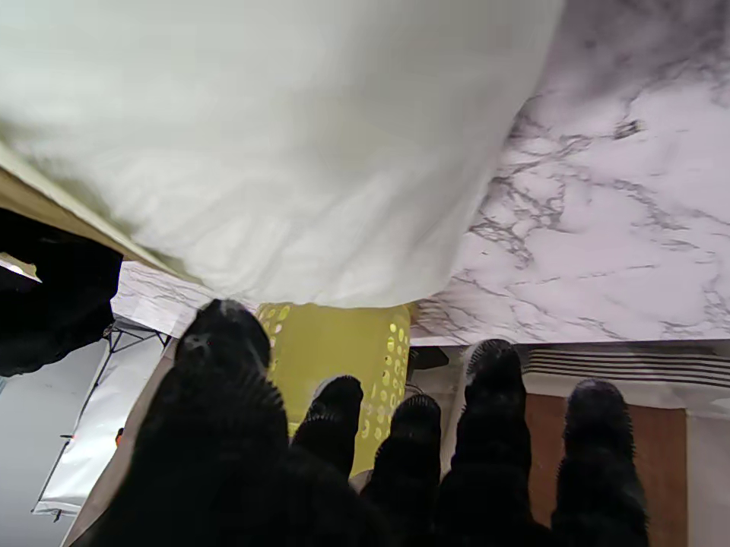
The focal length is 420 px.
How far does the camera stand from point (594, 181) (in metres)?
0.243

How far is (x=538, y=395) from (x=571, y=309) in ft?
0.459

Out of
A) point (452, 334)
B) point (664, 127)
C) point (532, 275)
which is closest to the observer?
point (664, 127)

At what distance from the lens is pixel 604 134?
213mm

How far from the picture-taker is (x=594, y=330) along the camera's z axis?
412 mm

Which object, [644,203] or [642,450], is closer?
[644,203]

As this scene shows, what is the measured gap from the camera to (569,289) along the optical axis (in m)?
0.356

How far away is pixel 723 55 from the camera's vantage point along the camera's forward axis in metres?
0.166

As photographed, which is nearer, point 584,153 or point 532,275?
point 584,153

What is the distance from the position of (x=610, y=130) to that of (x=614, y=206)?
0.063 meters

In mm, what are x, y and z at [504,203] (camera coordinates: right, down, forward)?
(95, -47, 282)

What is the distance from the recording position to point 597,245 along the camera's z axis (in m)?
0.294

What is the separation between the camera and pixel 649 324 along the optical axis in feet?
1.224

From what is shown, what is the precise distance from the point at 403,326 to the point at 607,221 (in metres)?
0.234

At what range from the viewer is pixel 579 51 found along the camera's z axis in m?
0.181

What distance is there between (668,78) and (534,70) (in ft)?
0.187

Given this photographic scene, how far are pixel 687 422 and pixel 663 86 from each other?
34.4 centimetres

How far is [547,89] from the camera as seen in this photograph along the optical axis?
201 mm

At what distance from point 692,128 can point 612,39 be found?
66mm

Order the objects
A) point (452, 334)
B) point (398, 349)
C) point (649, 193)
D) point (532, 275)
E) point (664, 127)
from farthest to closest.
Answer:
point (452, 334) > point (398, 349) > point (532, 275) > point (649, 193) > point (664, 127)

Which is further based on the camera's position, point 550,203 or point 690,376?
point 690,376

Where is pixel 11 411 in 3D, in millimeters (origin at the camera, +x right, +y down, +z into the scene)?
(-2900, 1135, 3445)

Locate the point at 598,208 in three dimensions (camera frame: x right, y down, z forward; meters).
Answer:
(0.150, -0.041, 0.261)
